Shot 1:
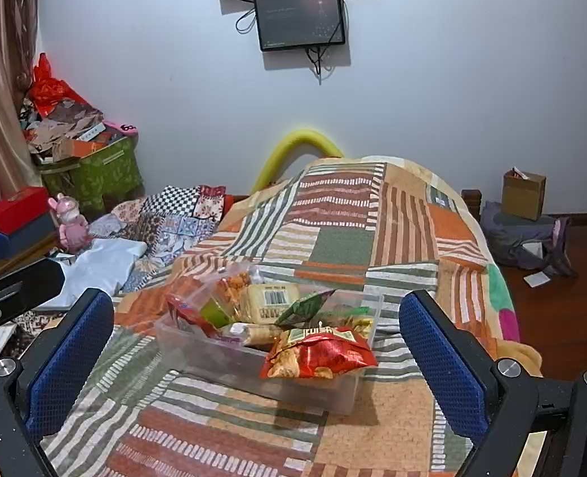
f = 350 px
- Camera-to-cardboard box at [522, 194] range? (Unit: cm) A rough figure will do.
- 129cm
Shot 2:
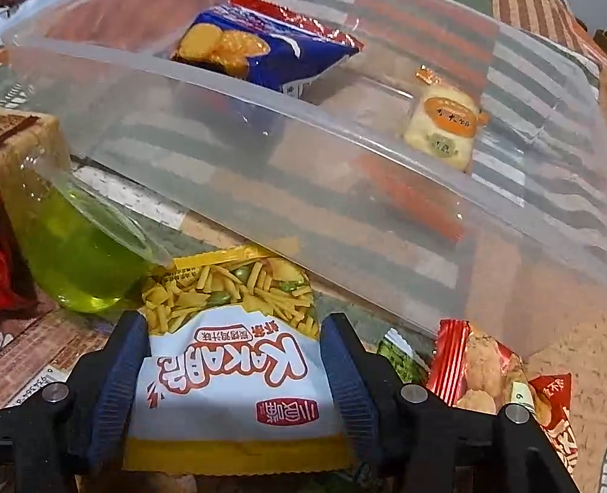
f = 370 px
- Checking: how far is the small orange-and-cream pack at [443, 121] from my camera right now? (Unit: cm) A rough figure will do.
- 17cm
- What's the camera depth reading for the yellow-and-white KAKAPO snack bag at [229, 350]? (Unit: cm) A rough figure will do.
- 11cm
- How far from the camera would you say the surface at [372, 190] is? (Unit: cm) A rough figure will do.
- 10cm
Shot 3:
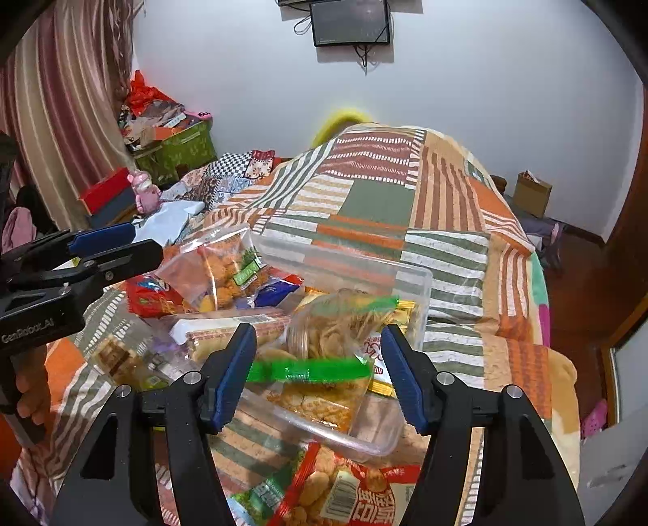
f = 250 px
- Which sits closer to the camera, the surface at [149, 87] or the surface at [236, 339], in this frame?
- the surface at [236, 339]
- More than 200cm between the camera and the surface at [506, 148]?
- no
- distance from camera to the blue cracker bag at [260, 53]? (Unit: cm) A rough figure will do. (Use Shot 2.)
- 15cm
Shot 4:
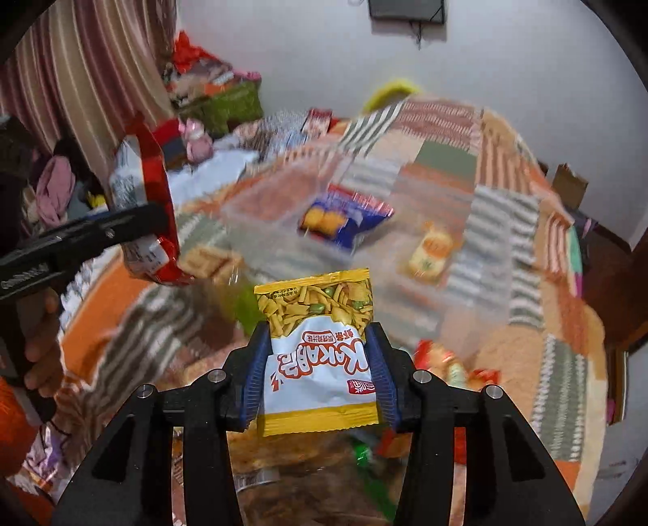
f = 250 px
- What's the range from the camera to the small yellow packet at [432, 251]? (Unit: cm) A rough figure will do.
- 23cm
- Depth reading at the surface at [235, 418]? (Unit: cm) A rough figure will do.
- 6cm
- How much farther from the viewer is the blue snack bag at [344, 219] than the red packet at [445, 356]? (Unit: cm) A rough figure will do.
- 10cm
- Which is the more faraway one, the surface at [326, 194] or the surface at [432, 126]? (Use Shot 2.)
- the surface at [432, 126]
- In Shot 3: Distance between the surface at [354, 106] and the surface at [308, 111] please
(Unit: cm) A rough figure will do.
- 28cm
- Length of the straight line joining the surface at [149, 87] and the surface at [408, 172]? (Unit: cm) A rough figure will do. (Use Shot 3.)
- 215cm
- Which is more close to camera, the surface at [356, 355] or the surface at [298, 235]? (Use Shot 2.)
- the surface at [356, 355]
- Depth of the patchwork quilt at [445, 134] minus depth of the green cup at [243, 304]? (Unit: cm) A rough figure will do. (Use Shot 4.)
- 20cm
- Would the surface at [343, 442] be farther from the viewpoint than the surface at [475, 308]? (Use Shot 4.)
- no
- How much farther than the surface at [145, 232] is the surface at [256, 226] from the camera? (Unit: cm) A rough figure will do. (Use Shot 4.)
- 11cm
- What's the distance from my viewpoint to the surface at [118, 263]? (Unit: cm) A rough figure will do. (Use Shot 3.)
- 10cm
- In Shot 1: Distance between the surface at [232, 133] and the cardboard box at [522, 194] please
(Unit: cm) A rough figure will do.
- 146cm
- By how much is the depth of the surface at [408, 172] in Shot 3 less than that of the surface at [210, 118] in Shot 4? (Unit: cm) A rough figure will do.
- 84cm
